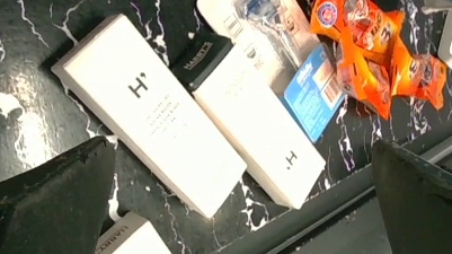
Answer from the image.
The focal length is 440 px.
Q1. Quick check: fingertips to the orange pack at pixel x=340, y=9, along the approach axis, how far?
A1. about 29.0 cm

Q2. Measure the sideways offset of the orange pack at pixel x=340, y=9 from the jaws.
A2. 9.7 cm right

